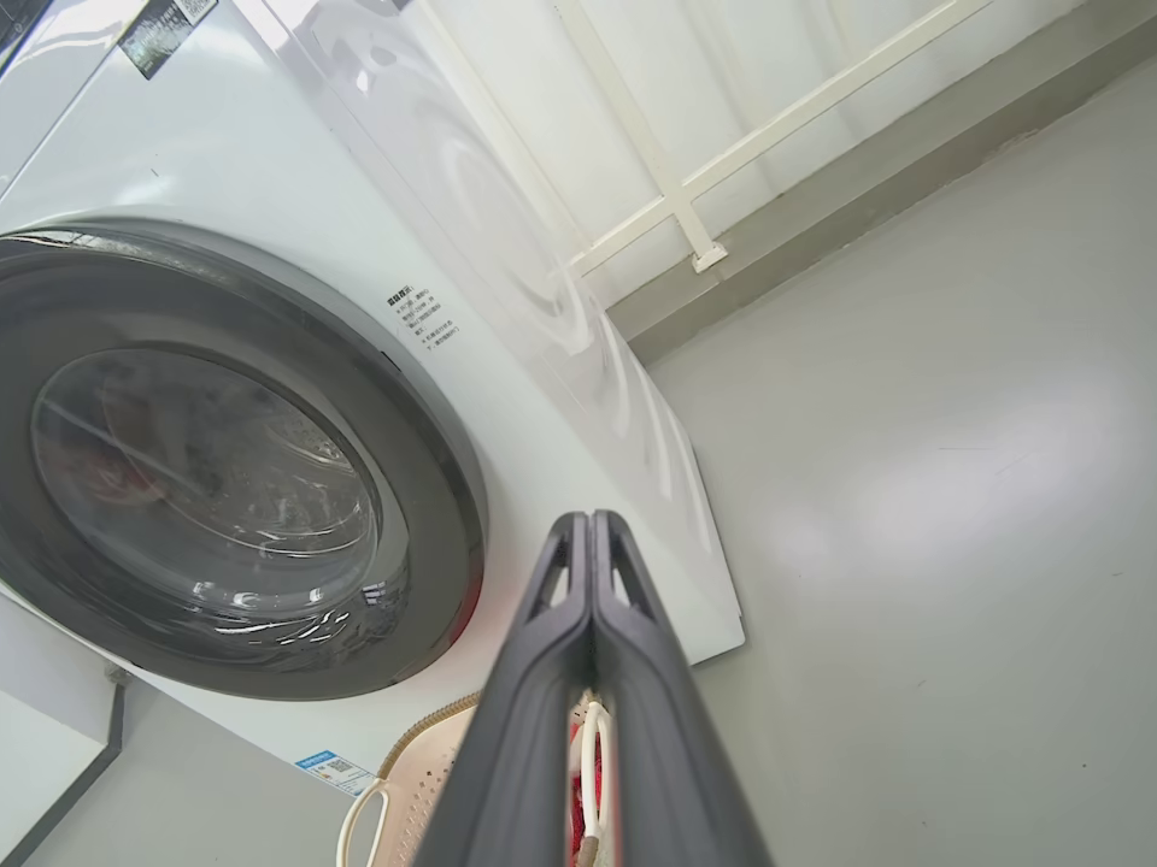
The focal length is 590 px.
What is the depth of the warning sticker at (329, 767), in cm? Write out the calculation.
Actual size ≈ 8.3 cm
Edge pixels: (309, 757), (366, 787)
Size in pixels = √((366 − 309)² + (787 − 757)²) = 64 px
Distance = focal length × actual size ÷ size in pixels = 590 × 8.3 ÷ 64 = 76.5 cm
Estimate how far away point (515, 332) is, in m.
0.451
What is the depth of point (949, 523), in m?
0.568
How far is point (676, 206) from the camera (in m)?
1.130
